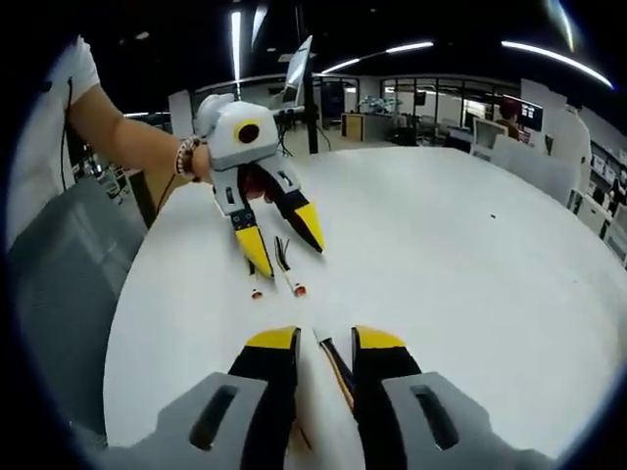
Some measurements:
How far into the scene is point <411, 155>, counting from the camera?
approx. 61.4 cm
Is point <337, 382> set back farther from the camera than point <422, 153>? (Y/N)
N
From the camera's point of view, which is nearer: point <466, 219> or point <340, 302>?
point <340, 302>
